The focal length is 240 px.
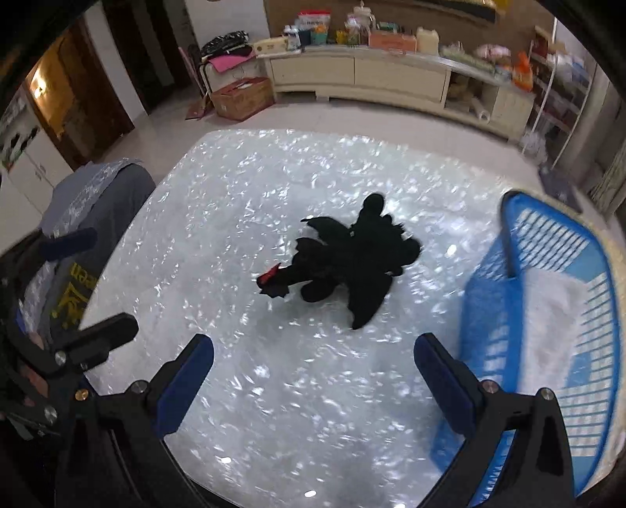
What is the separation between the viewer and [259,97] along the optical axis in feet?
4.185

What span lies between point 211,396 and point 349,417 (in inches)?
5.73

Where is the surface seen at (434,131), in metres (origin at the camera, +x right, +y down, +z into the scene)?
(0.691, -0.770, 1.093)

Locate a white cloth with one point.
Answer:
(548, 313)

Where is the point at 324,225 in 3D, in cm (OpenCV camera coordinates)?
(1.0, -4.1, 24.2)

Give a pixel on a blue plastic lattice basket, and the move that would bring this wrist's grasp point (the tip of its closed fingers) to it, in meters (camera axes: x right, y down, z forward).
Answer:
[484,297], offset (0.148, -0.008, 0.041)

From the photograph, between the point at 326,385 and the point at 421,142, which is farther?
the point at 421,142

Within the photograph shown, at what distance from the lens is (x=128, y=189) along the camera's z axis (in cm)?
52.1

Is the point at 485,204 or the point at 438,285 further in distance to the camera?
the point at 485,204

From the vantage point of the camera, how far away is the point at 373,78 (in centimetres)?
107.6

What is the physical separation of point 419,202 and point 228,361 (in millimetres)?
314

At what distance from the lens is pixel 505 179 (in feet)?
1.035

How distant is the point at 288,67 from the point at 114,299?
5.148 feet

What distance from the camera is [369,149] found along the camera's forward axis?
0.367 metres

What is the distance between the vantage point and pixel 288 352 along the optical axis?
229 millimetres

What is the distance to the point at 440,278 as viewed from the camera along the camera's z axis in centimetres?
24.8

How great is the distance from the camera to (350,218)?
11.81 inches

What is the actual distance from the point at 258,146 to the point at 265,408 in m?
0.420
